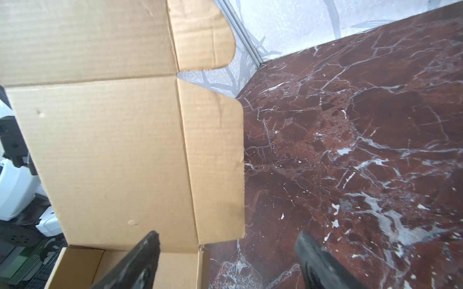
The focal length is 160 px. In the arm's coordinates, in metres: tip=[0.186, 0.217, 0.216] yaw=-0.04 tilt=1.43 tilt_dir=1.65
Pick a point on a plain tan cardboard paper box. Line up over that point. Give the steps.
Plain tan cardboard paper box: at (134, 139)
Spot straight below the gripper: below the picture
Gap right in the picture ≈ -0.046 m
Gap up in the picture ≈ 0.067 m
Picture right, in the arm's axes = (cos(yaw), sin(yaw)) = (cos(-0.04), sin(-0.04)) = (0.999, -0.040)
Picture up, in the arm's axes = (-sin(yaw), cos(yaw)) = (0.040, 0.999)
Move = gap right × picture right + gap up × picture up = -0.046 × (0.999, -0.040) + 0.067 × (0.040, 0.999) = (-0.043, 0.069) m
Goal = tip + move = (0.186, 0.217) + (-0.043, 0.069) = (0.143, 0.286) m
Length of the move = √((-0.043)² + 0.069²) = 0.081 m
Lined up already (within 0.02 m)? 0.081 ≥ 0.02, so no
